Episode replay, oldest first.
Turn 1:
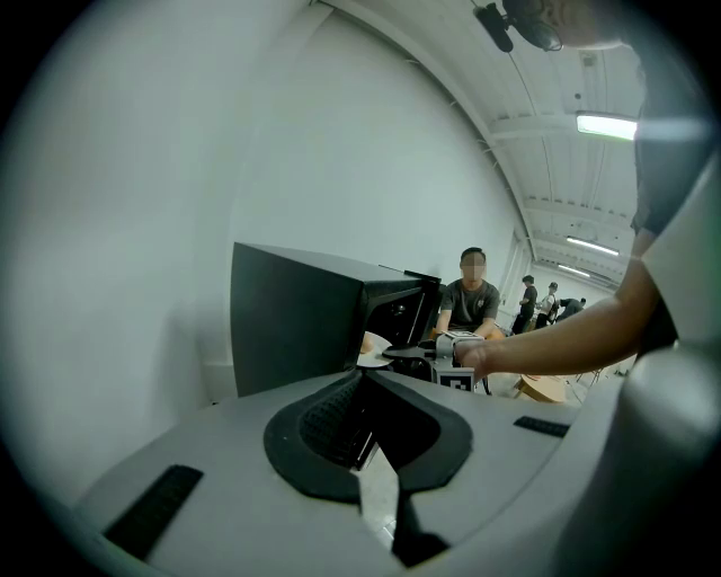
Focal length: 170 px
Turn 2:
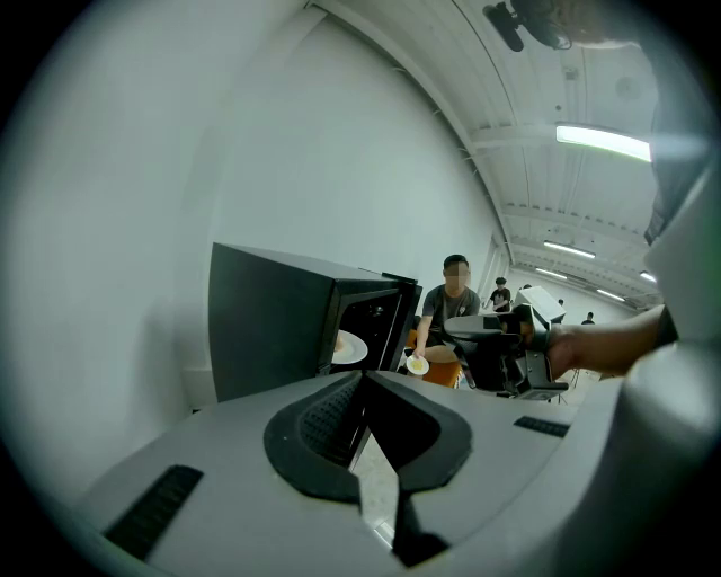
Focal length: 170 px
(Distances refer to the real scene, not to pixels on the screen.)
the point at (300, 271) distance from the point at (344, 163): 1008 millimetres
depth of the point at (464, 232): 2125 millimetres
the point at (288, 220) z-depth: 813 millimetres
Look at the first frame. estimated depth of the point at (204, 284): 625 millimetres
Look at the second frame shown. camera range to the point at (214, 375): 372 millimetres
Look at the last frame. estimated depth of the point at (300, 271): 190 millimetres
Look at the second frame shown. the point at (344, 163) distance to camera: 887 millimetres
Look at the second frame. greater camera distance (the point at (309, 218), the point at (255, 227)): The point at (309, 218)
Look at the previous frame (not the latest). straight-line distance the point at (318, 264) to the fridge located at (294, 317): 81 millimetres
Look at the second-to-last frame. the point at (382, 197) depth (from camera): 1027 millimetres
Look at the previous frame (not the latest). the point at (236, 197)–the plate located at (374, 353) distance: 850 millimetres
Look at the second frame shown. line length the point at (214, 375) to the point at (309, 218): 829 millimetres
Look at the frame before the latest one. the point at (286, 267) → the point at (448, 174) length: 1730 millimetres
